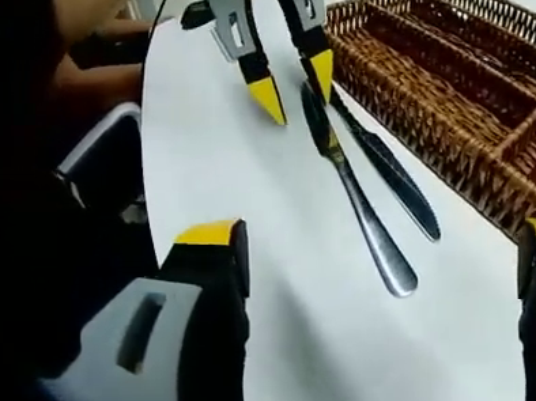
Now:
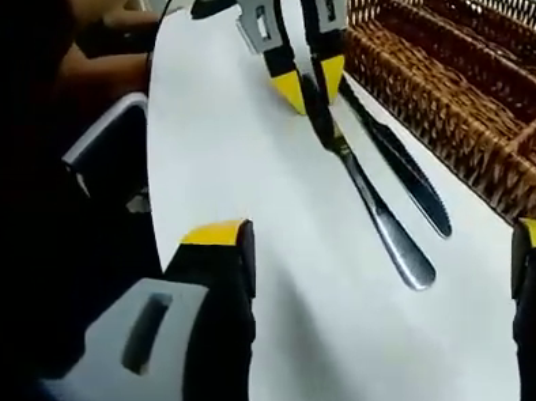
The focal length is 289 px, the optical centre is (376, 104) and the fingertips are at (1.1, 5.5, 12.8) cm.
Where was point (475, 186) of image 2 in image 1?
[462, 191]
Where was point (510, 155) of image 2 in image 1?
[495, 161]
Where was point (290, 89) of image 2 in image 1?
[266, 95]
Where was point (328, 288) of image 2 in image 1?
[322, 294]
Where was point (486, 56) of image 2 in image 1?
[471, 64]
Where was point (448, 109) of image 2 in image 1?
[434, 117]
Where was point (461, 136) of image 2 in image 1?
[448, 143]
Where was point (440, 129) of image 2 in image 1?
[426, 137]
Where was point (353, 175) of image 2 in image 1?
[345, 181]
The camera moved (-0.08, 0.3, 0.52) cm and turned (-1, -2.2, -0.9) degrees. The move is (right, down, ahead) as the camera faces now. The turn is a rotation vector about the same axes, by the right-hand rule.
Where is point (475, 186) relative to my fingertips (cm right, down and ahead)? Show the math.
Same point in image 1: (462, 191)
Lens distortion: small
Corrected for the turn = (462, 191) rotated by (1, 2.2, 0.9) degrees = (472, 188)
Parallax in x = 472 − 475 = -3 px, too small to triangulate
Estimated depth ≈ 18.3 cm
Right of the camera ≈ 6.8 cm
Down from the camera ≈ 5.7 cm
From the fingertips = (right, down, depth) − fingertips = (6.8, 5.7, 18.3) − (1.1, 5.5, 12.8) = (5.7, 0.2, 5.5) cm
Between the fingers? no
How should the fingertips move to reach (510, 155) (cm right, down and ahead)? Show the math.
Same point in image 1: (495, 161)
Lens distortion: too large to triangulate
Estimated depth ≈ 14.8 cm
Right of the camera ≈ 7.5 cm
Down from the camera ≈ 2.9 cm
From the fingertips = (right, down, depth) − fingertips = (7.5, 2.9, 14.8) − (1.1, 5.5, 12.8) = (6.4, -2.6, 2.0) cm
Between the fingers? no
